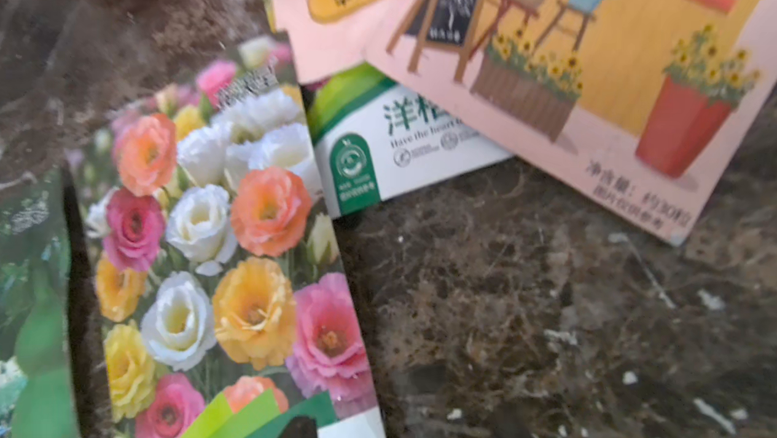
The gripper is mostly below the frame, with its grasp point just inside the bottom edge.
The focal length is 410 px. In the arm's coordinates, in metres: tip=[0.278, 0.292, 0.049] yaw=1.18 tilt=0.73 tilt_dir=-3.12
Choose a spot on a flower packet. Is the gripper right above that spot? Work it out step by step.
Flower packet: pixel (211, 273)
Spot straight below the gripper: (444, 396)
Gap right in the picture ≈ -0.090 m
Gap up in the picture ≈ 0.034 m
Picture right, in the arm's axes = (cos(yaw), sin(yaw)) = (cos(1.18), sin(1.18)) = (0.381, 0.925)
Picture up, in the arm's axes = (-sin(yaw), cos(yaw)) = (-0.925, 0.381)
Move = gap right × picture right + gap up × picture up = -0.090 × (0.381, 0.925) + 0.034 × (-0.925, 0.381) = (-0.066, -0.070) m
Goal = tip + move = (0.278, 0.292) + (-0.066, -0.070) = (0.212, 0.222) m
Length of the move = √((-0.066)² + (-0.070)²) = 0.096 m
Lined up (within 0.02 m)? 0.096 ≥ 0.02, so no
